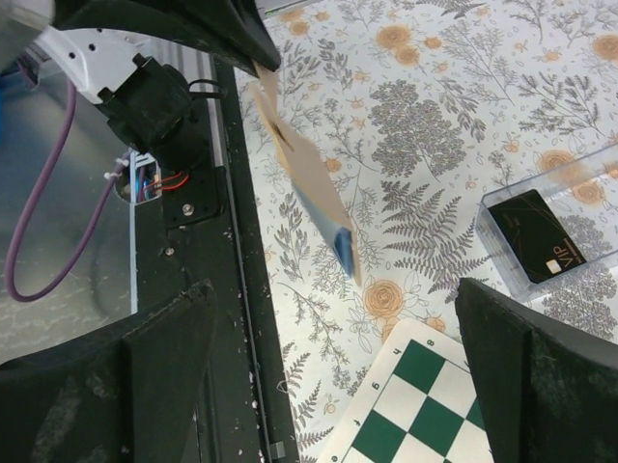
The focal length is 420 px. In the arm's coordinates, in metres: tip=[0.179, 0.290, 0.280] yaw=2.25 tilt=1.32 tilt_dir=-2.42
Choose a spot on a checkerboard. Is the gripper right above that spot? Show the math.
Checkerboard: at (411, 419)
Where the gripper would land: (392, 378)
Gap right in the image ~ 0.015 m
Gap up in the image ~ -0.035 m
Image right, in the arm's axes = (cos(yaw), sin(yaw)) = (cos(2.25), sin(2.25)) = (-0.628, 0.778)
Image up, in the arm's axes = (-sin(yaw), cos(yaw)) = (-0.778, -0.628)
Move = gap right * image right + gap up * image up = 0.015 * (-0.628, 0.778) + (-0.035) * (-0.778, -0.628) = (0.018, 0.034) m
Target = tip + move = (0.179, 0.290) + (0.018, 0.034) = (0.197, 0.324) m
Length of the move = sqrt(0.018**2 + 0.034**2) = 0.038 m
Lined up (within 0.02 m)? 0.038 >= 0.02, so no
